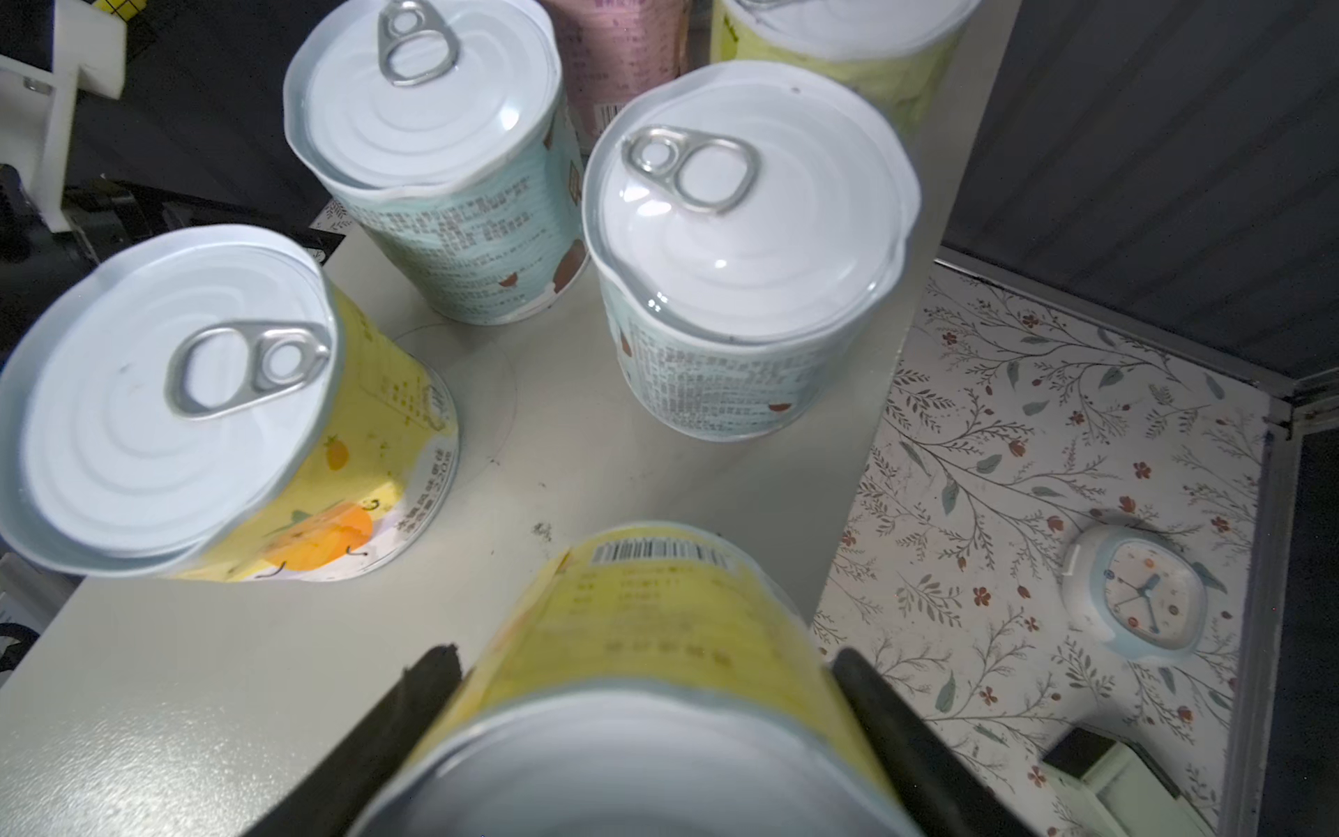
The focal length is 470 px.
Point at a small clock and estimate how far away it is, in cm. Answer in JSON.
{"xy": [1134, 593], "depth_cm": 41.7}
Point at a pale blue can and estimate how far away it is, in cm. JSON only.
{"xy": [724, 347], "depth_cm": 9.6}
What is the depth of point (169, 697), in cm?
14.0
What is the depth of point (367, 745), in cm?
6.8
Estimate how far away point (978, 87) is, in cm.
19.2
